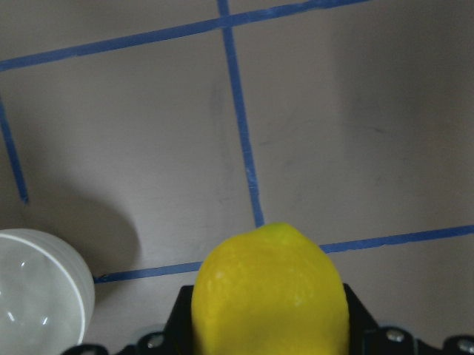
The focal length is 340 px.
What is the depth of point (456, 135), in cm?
33.1
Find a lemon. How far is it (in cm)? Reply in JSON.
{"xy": [269, 296], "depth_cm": 12.5}
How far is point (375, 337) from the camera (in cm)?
10.9
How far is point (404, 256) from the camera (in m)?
0.358
